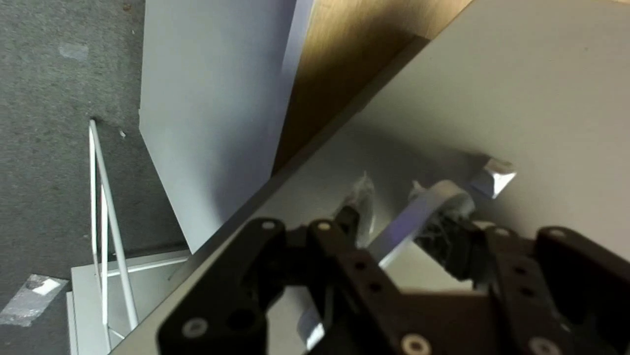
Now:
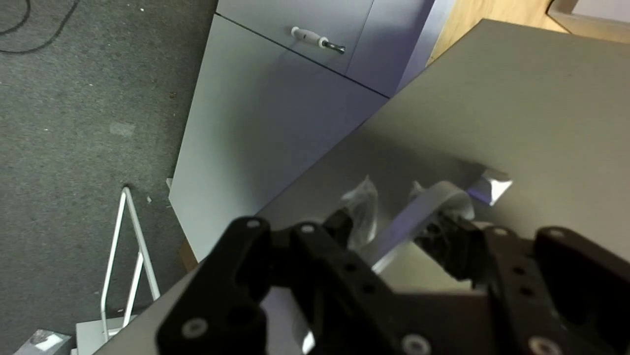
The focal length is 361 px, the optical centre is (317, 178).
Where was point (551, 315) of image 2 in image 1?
on the gripper
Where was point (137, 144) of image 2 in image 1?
[95, 69]
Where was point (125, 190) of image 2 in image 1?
[90, 124]
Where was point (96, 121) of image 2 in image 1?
[40, 41]
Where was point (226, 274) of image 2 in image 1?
on the gripper
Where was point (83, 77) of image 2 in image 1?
out of view
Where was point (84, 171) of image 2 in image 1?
[41, 103]
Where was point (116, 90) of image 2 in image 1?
[57, 2]
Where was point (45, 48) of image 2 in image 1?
out of view
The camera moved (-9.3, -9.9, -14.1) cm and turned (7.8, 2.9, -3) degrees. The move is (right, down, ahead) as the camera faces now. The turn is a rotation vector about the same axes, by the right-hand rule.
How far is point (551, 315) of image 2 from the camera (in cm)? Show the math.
Same point in image 1: it moves with the camera, so can't triangulate
Depth ≈ 7.6 cm
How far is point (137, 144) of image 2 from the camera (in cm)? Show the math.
Same point in image 1: (95, 69)
Lens distortion: small
With the camera's turn undone = (95, 69) rotated by (-7.8, -2.9, 3) degrees = (82, 106)
Shift in x = 82 - 137 = -55 px
Pixels from centre = 82 - 317 = -235 px
Depth = (focal length * move right - pixels from centre * move ahead) / shift = (361 * (-9.3) - (-235) * (-14.1)) / (-55) = (-3357.3 - 3313.5) / (-55) = -6670.8 / (-55) = 121.3 cm
